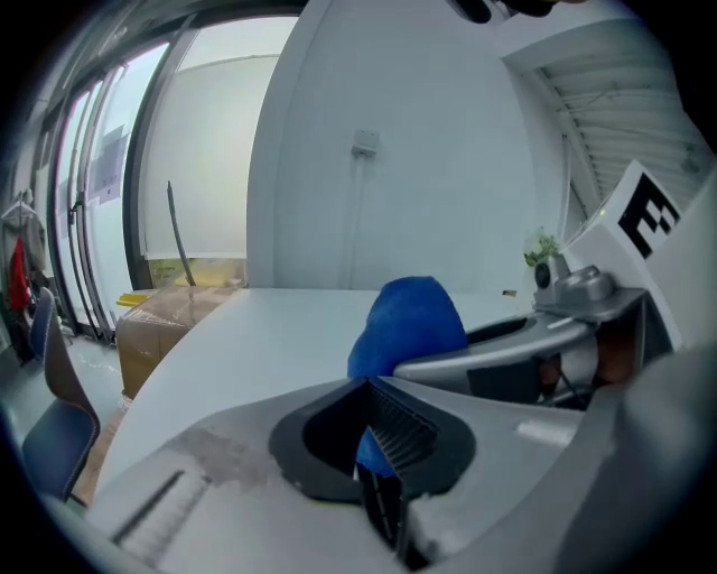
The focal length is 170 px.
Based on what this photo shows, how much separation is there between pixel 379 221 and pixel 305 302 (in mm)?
402

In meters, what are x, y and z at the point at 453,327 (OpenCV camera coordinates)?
(0.051, 0.022, 0.090)

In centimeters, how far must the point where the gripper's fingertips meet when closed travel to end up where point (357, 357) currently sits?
1.8

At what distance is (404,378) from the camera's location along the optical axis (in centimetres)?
8.7

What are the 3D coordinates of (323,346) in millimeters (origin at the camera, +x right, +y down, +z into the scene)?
(-66, 91, 260)

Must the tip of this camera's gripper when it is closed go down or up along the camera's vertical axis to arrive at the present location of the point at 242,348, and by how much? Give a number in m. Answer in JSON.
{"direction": "down", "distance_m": 0.036}

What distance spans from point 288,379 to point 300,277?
0.46 m

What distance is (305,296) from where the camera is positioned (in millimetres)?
439

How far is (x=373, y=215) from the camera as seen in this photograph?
1.936 feet

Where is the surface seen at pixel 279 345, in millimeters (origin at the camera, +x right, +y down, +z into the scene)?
(-135, 88, 245)

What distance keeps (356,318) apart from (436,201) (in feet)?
1.98

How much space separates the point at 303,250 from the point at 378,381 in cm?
55.6

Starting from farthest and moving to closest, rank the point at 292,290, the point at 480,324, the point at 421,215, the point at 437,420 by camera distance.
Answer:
1. the point at 421,215
2. the point at 292,290
3. the point at 480,324
4. the point at 437,420

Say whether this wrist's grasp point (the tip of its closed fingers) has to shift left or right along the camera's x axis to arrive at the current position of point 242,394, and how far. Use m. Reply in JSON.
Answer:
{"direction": "left", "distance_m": 0.148}

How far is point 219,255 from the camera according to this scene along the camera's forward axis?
0.75 meters

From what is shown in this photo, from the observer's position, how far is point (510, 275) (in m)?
0.92

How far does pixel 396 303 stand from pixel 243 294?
0.45 metres

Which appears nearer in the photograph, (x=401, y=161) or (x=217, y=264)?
(x=401, y=161)

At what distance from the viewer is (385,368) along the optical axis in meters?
0.09

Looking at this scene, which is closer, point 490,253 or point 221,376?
point 221,376

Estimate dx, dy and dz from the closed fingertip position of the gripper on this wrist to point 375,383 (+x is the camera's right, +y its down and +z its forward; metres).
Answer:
(-0.001, 0.002, -0.018)

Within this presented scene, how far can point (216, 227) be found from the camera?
0.70m

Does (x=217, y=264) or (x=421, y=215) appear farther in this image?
(x=217, y=264)

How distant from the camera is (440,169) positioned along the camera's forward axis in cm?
58.2

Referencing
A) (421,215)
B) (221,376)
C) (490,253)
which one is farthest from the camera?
(490,253)

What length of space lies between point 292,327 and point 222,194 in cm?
89.3

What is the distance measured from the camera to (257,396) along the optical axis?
0.507 ft
